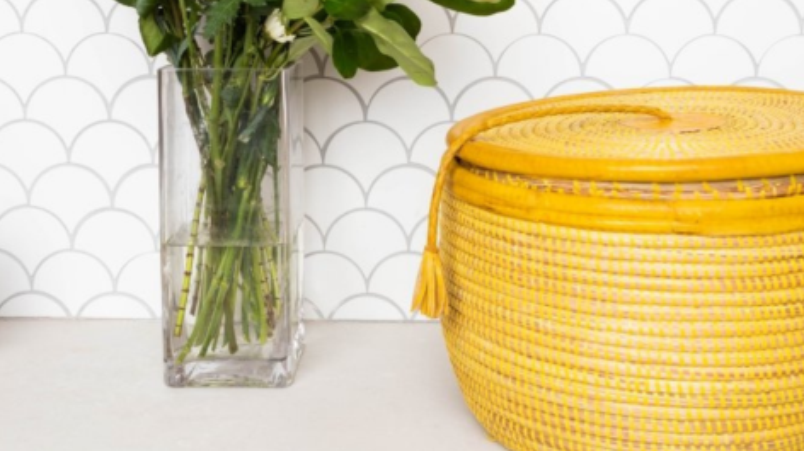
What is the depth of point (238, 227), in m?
0.899
